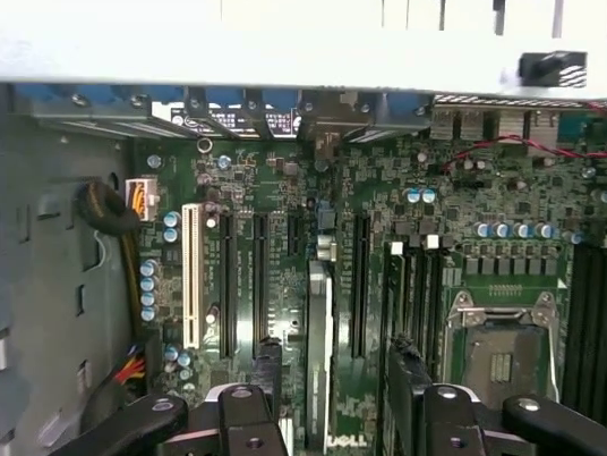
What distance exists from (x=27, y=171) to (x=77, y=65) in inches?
2.90

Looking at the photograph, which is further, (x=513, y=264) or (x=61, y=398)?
(x=513, y=264)

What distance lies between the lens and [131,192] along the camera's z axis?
0.797 feet

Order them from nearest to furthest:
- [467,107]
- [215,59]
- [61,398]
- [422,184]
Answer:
[215,59]
[61,398]
[467,107]
[422,184]

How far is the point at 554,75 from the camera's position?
0.12 m

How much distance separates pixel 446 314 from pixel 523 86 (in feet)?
0.62

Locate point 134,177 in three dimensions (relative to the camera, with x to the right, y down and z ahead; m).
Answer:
(-0.101, -0.030, 0.267)

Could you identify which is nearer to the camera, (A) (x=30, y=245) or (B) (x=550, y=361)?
(A) (x=30, y=245)

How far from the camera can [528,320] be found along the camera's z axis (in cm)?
28.6

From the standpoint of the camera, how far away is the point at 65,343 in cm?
20.3

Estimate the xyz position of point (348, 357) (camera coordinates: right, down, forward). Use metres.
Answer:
(0.029, 0.083, 0.285)

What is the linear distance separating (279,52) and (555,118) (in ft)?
0.63

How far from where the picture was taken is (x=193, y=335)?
0.27 meters

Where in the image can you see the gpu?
[316,360]

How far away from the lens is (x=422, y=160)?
261 millimetres

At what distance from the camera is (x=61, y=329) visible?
0.658ft

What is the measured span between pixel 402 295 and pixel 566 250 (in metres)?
0.11

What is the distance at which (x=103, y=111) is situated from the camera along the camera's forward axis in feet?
0.52
